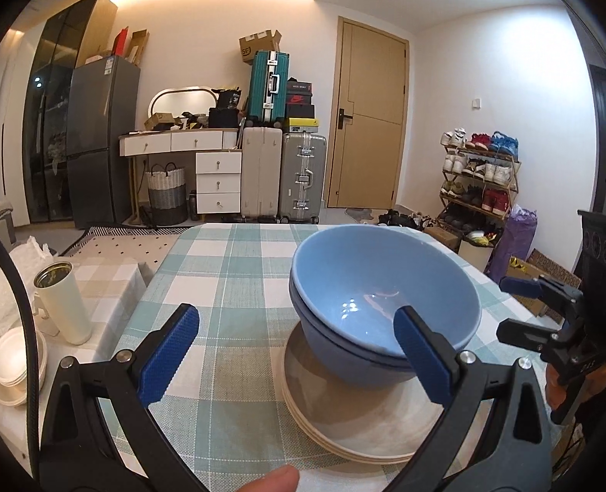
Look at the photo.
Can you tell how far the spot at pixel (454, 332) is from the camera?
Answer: about 148 mm
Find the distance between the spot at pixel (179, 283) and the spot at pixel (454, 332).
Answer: about 360 mm
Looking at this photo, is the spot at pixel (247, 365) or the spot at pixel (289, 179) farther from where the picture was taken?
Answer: the spot at pixel (289, 179)
